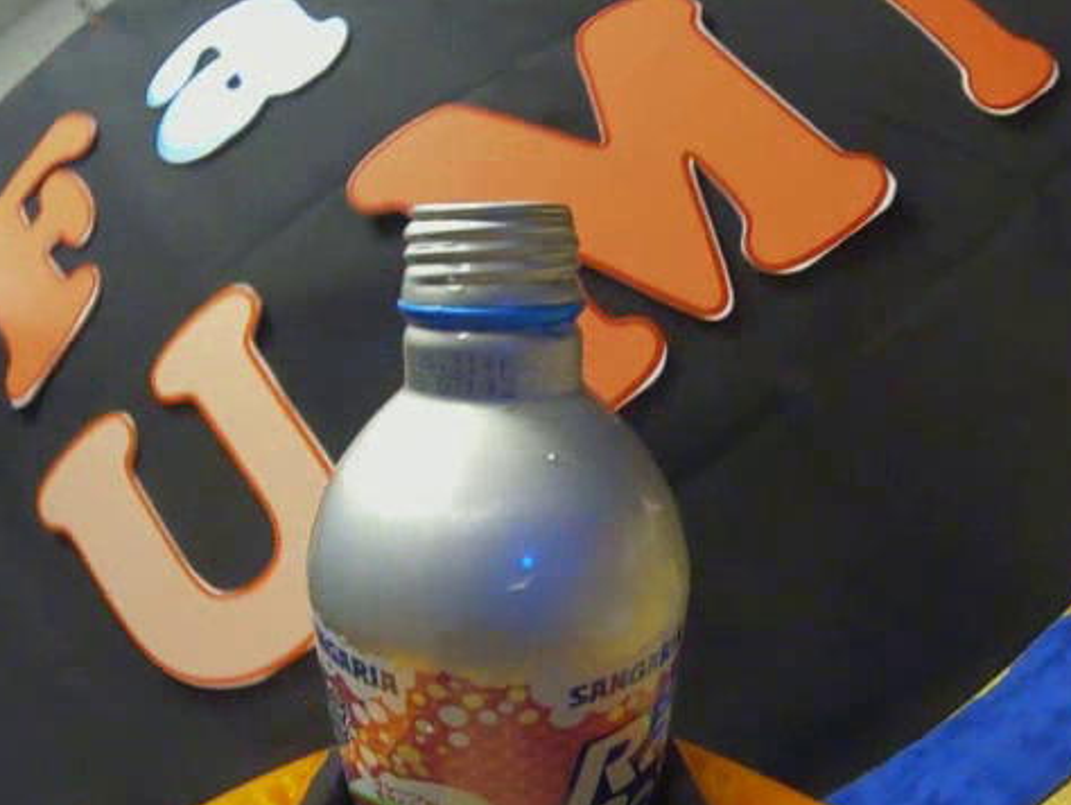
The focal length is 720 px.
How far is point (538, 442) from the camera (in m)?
0.094
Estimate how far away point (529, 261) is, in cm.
8.9
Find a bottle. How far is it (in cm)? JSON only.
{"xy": [493, 552], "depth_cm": 8.9}
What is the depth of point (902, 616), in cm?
44.4
